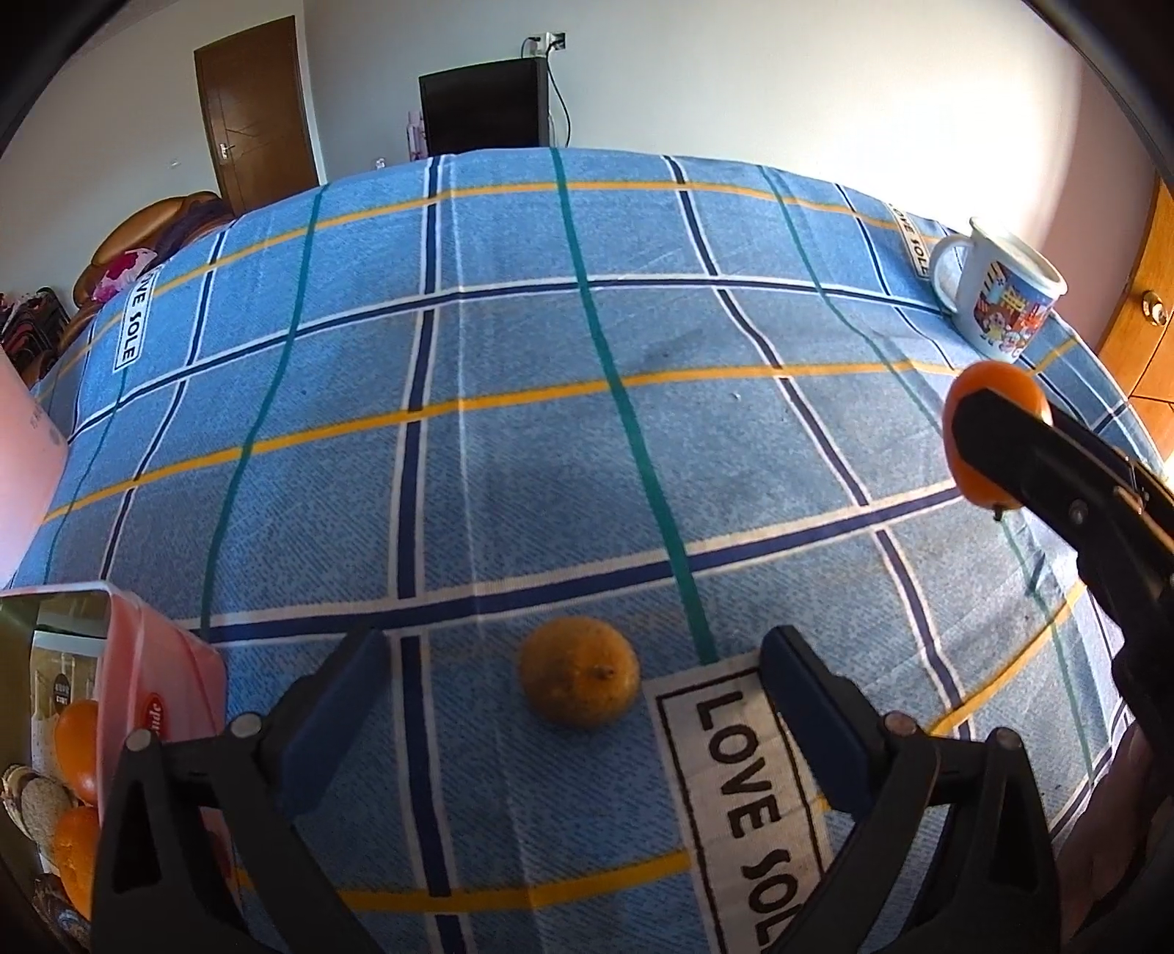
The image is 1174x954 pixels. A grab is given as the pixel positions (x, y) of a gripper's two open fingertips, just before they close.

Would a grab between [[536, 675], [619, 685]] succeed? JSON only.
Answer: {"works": false, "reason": "too_narrow"}

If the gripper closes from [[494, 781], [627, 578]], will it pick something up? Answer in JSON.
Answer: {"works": true}

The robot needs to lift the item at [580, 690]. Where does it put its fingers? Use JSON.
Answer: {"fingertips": [[476, 667], [680, 688]]}

